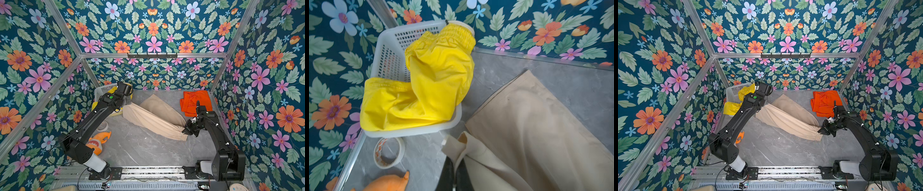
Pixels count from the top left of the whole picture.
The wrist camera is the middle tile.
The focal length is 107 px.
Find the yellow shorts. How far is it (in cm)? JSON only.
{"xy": [434, 82], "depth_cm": 24.9}
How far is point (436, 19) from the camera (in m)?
0.410
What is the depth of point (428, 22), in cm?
37.9
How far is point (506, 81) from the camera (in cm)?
39.6
